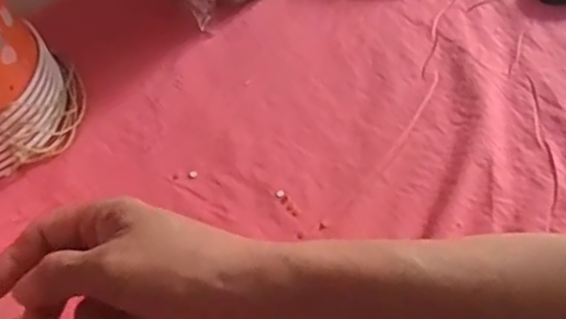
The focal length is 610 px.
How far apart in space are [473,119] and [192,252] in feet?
0.901

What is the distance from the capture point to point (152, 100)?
54.0cm

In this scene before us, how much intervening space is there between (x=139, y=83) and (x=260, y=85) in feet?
0.363

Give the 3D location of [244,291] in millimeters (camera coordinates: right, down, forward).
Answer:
(-20, 69, 325)

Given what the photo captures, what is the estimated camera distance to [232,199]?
0.474 m

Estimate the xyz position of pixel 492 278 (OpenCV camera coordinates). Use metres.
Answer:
(0.114, 0.065, 0.326)

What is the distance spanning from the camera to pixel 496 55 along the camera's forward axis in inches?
21.01

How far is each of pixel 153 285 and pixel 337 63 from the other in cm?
29.5

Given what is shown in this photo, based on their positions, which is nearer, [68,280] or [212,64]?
[68,280]

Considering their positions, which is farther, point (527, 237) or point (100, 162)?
point (100, 162)

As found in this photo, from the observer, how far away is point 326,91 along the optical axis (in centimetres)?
53.0

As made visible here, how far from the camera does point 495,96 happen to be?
50.6 cm

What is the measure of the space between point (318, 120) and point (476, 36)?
6.86 inches

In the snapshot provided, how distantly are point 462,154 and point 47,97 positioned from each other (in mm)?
345

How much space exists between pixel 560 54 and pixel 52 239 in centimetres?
43.6

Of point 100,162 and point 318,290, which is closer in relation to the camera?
point 318,290

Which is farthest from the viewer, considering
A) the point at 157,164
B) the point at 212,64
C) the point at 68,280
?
the point at 212,64

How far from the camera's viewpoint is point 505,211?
44.4 centimetres

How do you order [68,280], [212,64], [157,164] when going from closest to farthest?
[68,280] → [157,164] → [212,64]

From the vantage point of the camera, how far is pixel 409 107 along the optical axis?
0.509 meters

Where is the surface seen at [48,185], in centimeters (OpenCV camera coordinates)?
(-18.5, 2.0, 49.7)

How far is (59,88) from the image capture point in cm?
54.6

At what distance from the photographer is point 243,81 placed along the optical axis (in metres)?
0.543
